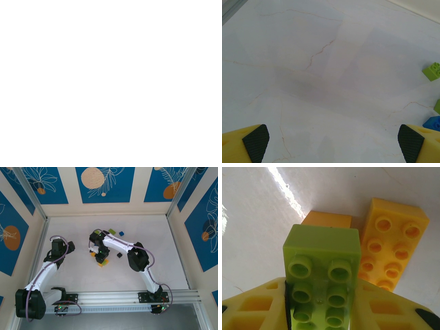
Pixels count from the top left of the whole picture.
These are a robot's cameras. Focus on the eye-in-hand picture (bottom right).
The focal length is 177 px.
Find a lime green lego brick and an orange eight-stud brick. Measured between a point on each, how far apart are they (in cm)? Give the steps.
Lime green lego brick: at (322, 267), depth ≈ 7.5 cm
Orange eight-stud brick: at (393, 245), depth ≈ 10.8 cm
Difference across the image ≈ 4.6 cm
Depth difference = 10.8 - 7.5 = 3.3 cm
Distance = √(difference across the image² + depth difference²) = √(4.6² + 3.3²) = 5.7 cm
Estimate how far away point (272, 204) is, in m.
0.139
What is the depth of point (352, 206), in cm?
12.4
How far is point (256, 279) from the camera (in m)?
0.185
